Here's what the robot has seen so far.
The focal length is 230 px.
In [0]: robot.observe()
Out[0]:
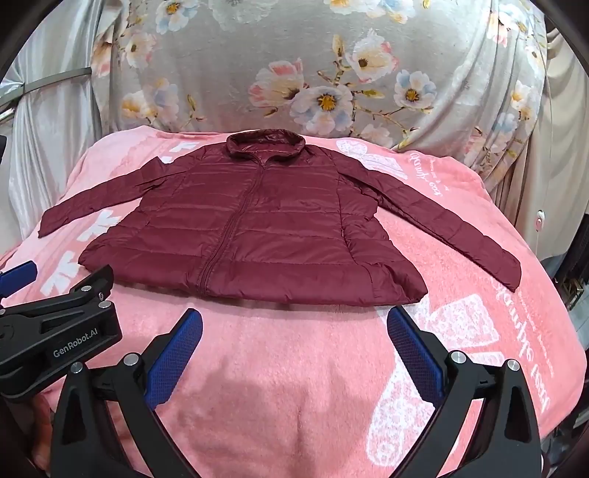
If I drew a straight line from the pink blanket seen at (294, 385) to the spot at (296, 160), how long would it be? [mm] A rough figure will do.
About 510 millimetres, straight-line.
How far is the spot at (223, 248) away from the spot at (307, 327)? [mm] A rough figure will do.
Roughly 133 millimetres in a straight line.
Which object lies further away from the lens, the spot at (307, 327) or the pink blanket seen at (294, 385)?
The spot at (307, 327) is further.
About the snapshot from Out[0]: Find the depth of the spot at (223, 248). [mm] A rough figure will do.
Roughly 264 millimetres from the viewpoint.
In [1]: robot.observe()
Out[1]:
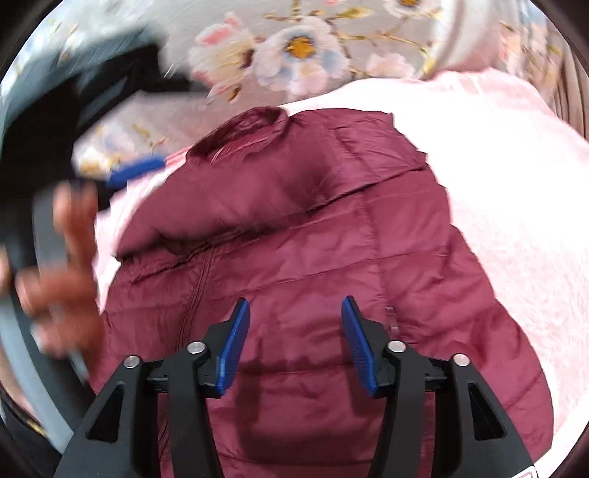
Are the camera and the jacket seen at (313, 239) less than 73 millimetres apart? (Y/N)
N
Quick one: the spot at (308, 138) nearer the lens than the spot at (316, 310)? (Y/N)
N
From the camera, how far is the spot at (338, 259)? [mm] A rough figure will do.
Looks like 159 millimetres.
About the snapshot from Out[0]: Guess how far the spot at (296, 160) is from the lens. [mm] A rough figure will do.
The camera is 553 millimetres from the spot at (296, 160).
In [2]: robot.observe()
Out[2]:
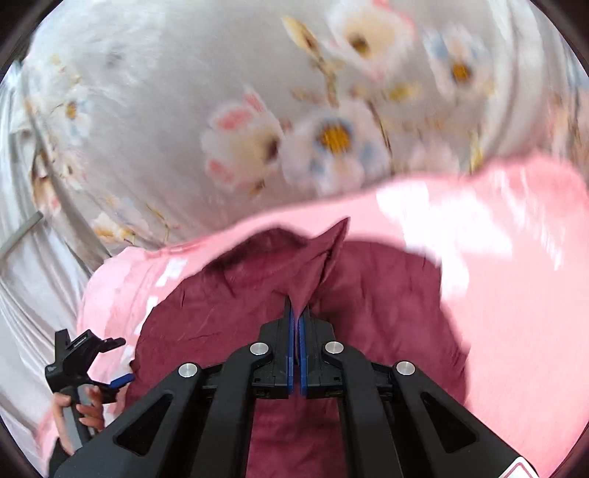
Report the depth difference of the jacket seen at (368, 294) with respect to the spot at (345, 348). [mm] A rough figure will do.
The jacket seen at (368, 294) is farther by 182 millimetres.
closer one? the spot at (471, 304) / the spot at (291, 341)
Should be the spot at (291, 341).
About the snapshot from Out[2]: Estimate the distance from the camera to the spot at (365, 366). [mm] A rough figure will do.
Approximately 67 millimetres.
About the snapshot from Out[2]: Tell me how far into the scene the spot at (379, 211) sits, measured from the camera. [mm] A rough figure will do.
That's 420 millimetres.
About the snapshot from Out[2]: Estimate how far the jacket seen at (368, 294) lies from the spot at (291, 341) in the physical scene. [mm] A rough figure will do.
It's about 195 millimetres.
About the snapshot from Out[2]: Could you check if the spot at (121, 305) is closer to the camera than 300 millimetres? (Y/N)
N
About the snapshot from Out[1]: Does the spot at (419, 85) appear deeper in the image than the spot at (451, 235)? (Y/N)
Y
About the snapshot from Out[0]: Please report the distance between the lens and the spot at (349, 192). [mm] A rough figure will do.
Approximately 424 millimetres.
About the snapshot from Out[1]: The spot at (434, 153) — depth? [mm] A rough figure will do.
Its depth is about 234 millimetres.
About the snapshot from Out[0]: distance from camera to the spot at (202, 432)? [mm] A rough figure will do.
About 136 millimetres.
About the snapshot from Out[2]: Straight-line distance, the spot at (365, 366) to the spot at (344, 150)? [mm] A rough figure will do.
Around 430 millimetres, point to point.
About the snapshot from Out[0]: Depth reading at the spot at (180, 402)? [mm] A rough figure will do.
Roughly 153 millimetres from the viewpoint.
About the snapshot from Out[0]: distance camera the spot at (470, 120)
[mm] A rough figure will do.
Around 562 millimetres.
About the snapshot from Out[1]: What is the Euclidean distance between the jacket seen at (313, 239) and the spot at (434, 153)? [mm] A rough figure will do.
Straight line: 208 millimetres.
